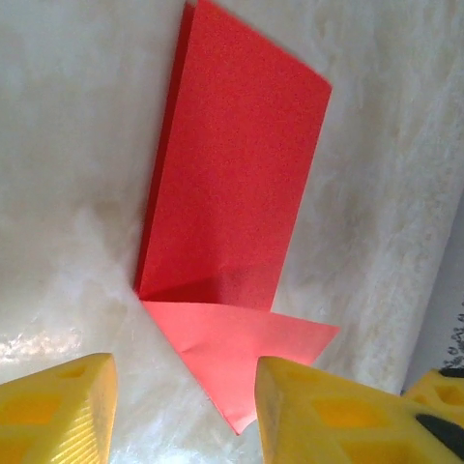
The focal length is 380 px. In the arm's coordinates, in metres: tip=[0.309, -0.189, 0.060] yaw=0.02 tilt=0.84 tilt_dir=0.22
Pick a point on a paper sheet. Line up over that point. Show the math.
Paper sheet: pixel (238, 184)
Where the gripper would land: (83, 311)
Error right in the image ≈ 0.078 m
Error up in the image ≈ 0.032 m
Image right, in the arm's axes = (cos(yaw), sin(yaw)) = (cos(0.02), sin(0.02)) = (1.000, 0.020)
Image up, in the arm's axes = (-sin(yaw), cos(yaw)) = (-0.020, 1.000)
Move = error right × image right + error up × image up = 0.078 × (1.000, 0.020) + 0.032 × (-0.020, 1.000) = (0.077, 0.034) m
Target = tip + move = (0.309, -0.189) + (0.077, 0.034) = (0.386, -0.155) m
Distance to move = √(0.077² + 0.034²) = 0.084 m
Lined up before the move (within 0.02 m)? 0.084 ≥ 0.02, so no
